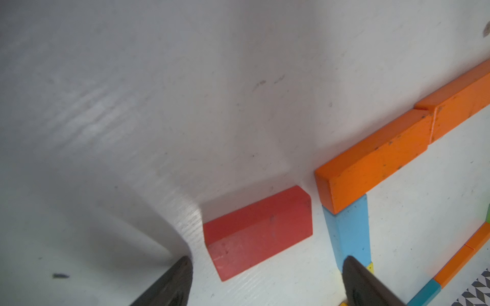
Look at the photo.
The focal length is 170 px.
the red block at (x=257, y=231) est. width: 3.2cm.
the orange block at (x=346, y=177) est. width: 3.2cm.
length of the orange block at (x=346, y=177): 9.2cm.
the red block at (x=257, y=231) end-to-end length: 6.1cm.
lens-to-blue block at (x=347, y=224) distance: 12.5cm.
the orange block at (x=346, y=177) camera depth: 10.5cm.
